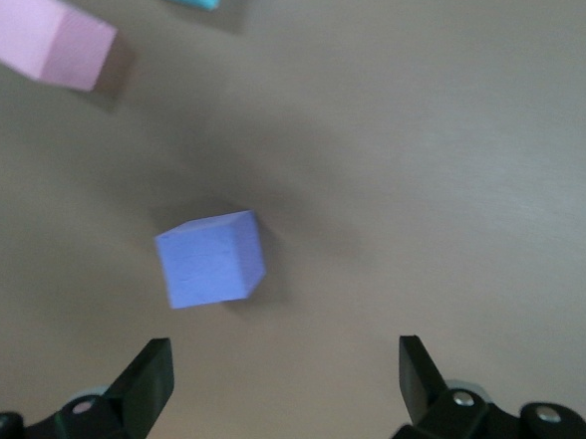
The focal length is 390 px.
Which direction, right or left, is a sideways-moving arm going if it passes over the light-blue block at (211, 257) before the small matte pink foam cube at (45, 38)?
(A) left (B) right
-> (A)
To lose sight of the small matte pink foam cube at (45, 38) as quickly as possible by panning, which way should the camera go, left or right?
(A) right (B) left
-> (A)
